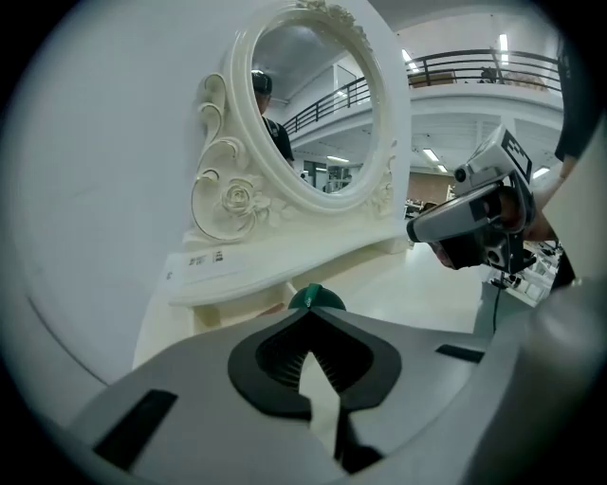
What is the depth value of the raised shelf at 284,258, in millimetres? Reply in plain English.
The raised shelf at 284,258 sits 243 millimeters from the camera.
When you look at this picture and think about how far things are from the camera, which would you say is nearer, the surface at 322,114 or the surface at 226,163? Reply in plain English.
In the comparison between the surface at 322,114 and the surface at 226,163, the closer to the camera is the surface at 226,163.
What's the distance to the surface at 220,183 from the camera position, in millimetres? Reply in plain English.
The distance between the lens and the surface at 220,183 is 222 millimeters.
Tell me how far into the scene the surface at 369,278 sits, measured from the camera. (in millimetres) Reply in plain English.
From the viewpoint of this photo, the surface at 369,278 is 339 millimeters away.
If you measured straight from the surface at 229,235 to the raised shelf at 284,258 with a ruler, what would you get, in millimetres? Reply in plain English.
The distance separating the surface at 229,235 and the raised shelf at 284,258 is roughly 120 millimeters.
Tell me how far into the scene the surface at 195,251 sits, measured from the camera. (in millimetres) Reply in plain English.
Relative to the camera, the surface at 195,251 sits at a depth of 226 millimeters.
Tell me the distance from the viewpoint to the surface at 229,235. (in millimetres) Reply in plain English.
The surface at 229,235 sits 261 millimeters from the camera.
